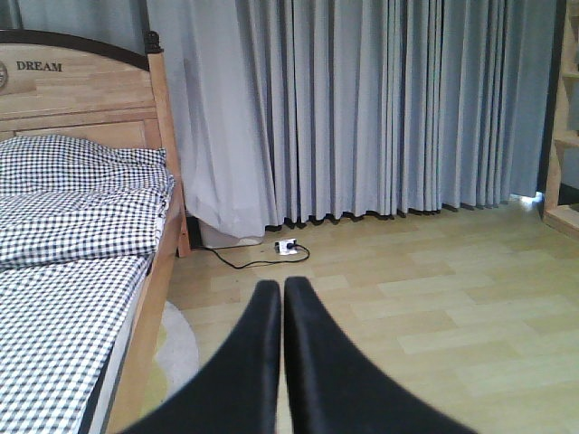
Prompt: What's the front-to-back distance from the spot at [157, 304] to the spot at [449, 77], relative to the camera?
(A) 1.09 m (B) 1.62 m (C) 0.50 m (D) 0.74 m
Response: (A)

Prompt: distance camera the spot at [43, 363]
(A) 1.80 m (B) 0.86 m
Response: (B)

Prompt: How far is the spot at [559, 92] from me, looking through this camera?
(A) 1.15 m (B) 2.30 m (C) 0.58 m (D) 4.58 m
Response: (B)

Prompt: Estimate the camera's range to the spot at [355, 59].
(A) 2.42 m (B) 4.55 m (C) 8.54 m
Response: (A)

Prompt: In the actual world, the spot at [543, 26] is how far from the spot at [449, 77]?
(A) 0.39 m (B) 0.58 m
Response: (B)

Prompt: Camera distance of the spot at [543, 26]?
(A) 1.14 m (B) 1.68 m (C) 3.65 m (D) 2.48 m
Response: (D)

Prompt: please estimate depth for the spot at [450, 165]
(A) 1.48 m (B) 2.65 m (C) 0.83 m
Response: (B)

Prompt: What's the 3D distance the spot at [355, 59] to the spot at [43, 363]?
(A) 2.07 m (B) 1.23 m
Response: (A)

